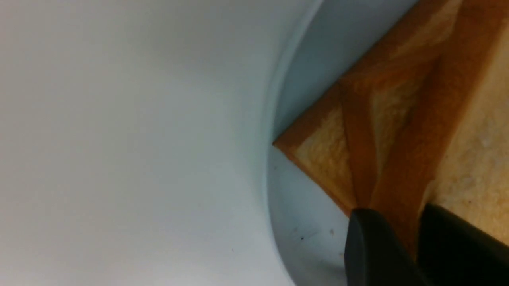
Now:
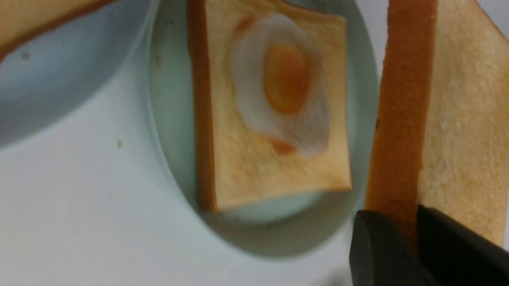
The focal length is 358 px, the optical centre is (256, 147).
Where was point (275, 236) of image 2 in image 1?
out of view
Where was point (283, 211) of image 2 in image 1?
out of view
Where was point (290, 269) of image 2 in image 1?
out of view
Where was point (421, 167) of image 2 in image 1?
moved
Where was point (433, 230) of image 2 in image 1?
on the gripper
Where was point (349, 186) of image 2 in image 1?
out of view
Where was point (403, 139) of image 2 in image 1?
moved
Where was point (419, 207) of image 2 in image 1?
on the gripper
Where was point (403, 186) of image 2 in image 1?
moved
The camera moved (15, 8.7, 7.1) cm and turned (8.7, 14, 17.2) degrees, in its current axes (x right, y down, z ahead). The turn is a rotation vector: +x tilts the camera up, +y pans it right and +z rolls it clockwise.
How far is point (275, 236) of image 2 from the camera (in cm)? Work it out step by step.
In image 1: out of view, so can't triangulate
Estimated depth ≈ 22.1 cm
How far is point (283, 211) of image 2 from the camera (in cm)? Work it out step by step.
In image 1: out of view, so can't triangulate
Estimated depth ≈ 23.6 cm
